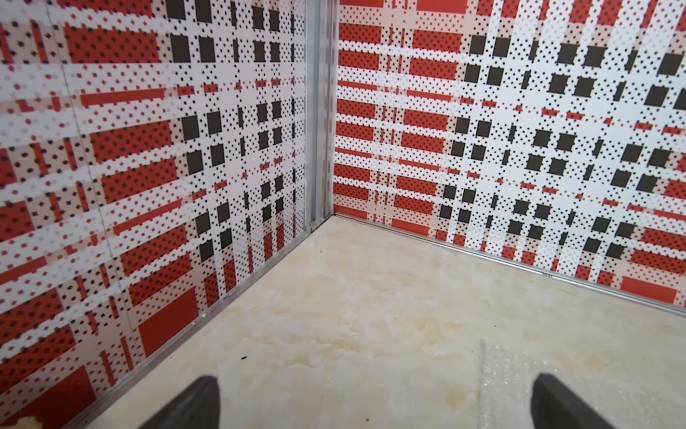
Prompt: Could you figure out which of the spot at pixel x=252, y=59 and the spot at pixel x=153, y=161 is farther away?
A: the spot at pixel x=252, y=59
B: the spot at pixel x=153, y=161
Response: A: the spot at pixel x=252, y=59

Prompt: Could you figure out which of the spot at pixel x=440, y=210 and the spot at pixel x=388, y=384 is farther away?
A: the spot at pixel x=440, y=210
B: the spot at pixel x=388, y=384
Response: A: the spot at pixel x=440, y=210

Prompt: Could you figure out which of the spot at pixel x=132, y=250 and the spot at pixel x=85, y=206 is farther away?
A: the spot at pixel x=85, y=206
B: the spot at pixel x=132, y=250
Response: B: the spot at pixel x=132, y=250

Prompt: How far apart, point to point, are the spot at pixel x=85, y=206 and the spot at pixel x=388, y=384?
A: 60.5 cm
B: 265.2 cm
C: 126.7 cm
D: 28.9 cm
Response: D: 28.9 cm

